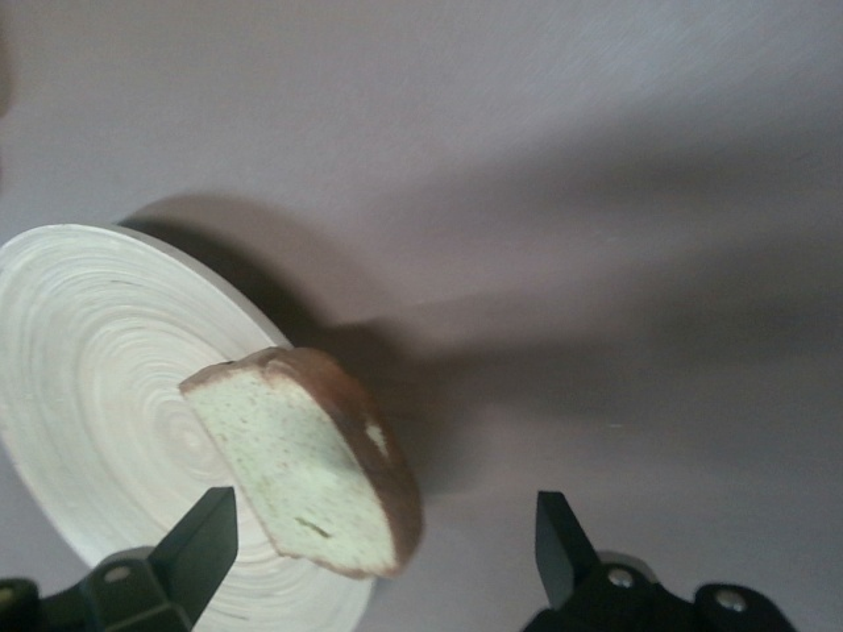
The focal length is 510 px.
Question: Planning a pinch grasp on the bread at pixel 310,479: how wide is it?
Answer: roughly 4.5 inches

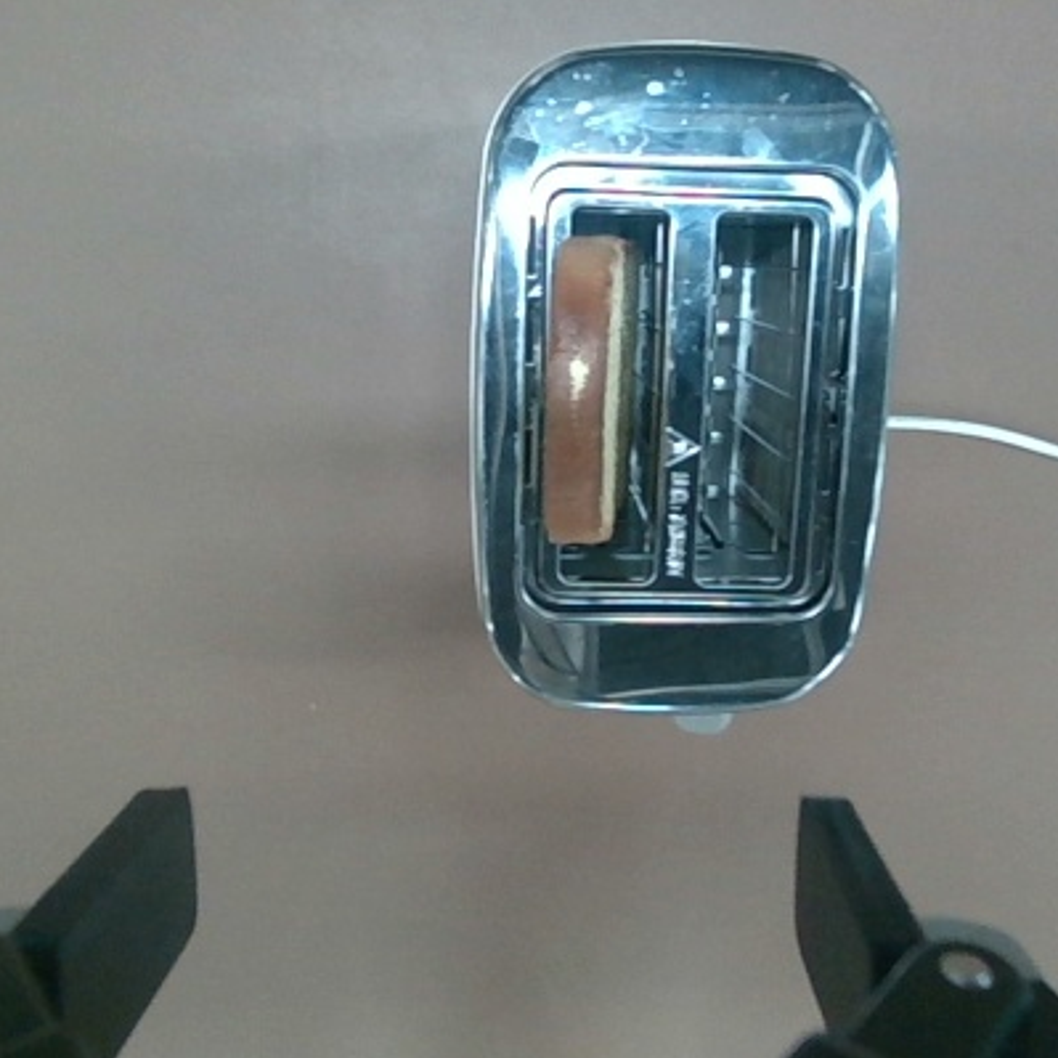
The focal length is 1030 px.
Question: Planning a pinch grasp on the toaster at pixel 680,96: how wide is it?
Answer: roughly 6.0 inches

